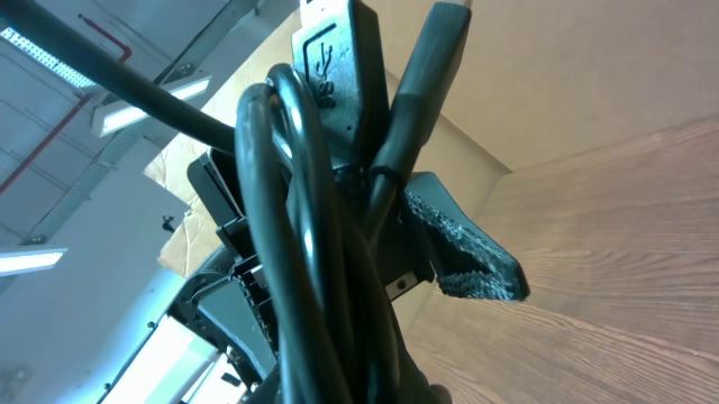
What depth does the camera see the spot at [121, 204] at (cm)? Somewhere near 413.9cm.
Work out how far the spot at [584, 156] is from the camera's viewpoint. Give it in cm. Estimated at 79.2cm.
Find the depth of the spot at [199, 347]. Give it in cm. Maybe 29.5cm.
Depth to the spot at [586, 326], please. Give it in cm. I'd say 52.5cm.
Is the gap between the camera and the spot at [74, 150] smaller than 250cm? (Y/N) N.
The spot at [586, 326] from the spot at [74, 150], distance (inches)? About 194.4in apart.
